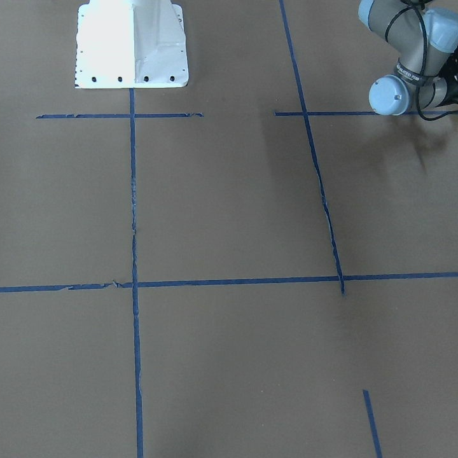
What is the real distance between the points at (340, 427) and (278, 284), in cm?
26.2
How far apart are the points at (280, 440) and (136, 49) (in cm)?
83.5
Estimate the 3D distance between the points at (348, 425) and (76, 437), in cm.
45.7
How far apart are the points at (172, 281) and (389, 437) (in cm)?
45.5
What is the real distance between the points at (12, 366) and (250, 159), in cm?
62.9
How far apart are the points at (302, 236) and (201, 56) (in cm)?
51.0
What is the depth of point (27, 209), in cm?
88.8
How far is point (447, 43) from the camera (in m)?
0.768
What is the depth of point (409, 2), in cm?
80.2
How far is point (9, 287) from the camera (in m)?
0.819
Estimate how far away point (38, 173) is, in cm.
92.5
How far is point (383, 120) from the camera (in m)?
1.020
